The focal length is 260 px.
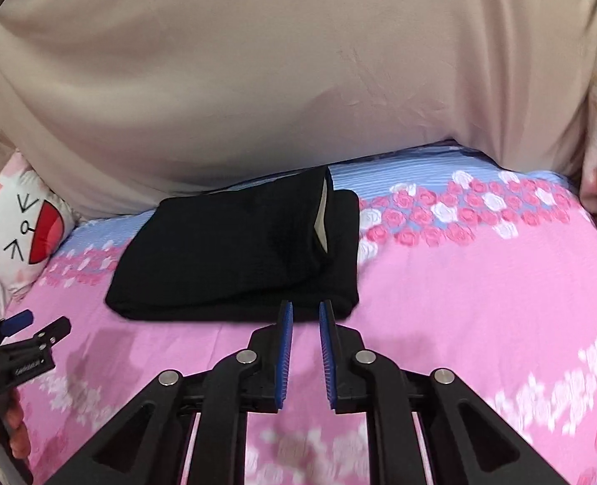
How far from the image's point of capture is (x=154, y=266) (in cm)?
25.9

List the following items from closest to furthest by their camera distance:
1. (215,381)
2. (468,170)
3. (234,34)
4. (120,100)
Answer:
1. (215,381)
2. (234,34)
3. (120,100)
4. (468,170)

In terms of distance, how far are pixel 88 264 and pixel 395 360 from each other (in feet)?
1.84

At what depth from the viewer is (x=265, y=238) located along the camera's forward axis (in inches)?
10.08

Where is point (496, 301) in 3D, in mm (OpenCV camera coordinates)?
(181, 54, 180)

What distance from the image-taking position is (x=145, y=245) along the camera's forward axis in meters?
0.29

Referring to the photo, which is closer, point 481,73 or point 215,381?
point 215,381

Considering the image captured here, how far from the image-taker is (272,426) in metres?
0.15

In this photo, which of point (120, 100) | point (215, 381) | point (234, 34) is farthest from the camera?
point (120, 100)

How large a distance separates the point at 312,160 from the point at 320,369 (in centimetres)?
26.8

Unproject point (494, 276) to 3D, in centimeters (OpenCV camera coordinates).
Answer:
(19.4, 3.3, 19.9)

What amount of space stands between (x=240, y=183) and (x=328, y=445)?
14.89 inches

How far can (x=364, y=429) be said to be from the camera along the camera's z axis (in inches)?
5.50

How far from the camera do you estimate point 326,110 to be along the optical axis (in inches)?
10.40

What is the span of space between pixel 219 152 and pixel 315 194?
0.16 m

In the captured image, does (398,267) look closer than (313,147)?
Yes

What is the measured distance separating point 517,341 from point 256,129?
0.35 m

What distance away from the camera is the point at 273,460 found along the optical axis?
133mm

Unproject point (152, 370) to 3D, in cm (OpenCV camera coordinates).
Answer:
(-14.7, 12.7, 20.4)

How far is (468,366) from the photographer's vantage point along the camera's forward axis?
14.9 centimetres

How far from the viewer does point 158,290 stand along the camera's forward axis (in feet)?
0.79

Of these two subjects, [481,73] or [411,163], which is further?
[411,163]

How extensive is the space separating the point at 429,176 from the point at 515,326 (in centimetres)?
23.2
